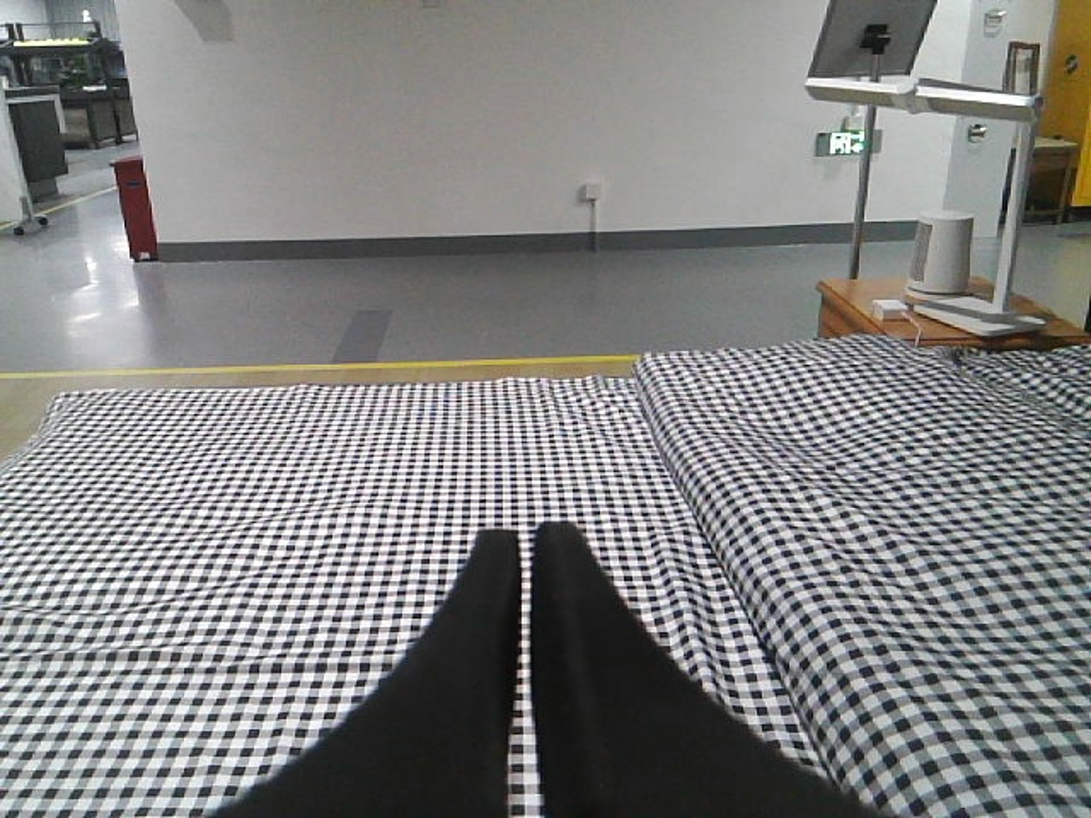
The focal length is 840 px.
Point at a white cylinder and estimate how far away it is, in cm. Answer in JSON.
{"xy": [945, 230], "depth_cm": 181.2}
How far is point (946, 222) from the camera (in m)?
1.810
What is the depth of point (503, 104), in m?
4.208
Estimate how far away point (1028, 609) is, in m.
0.724
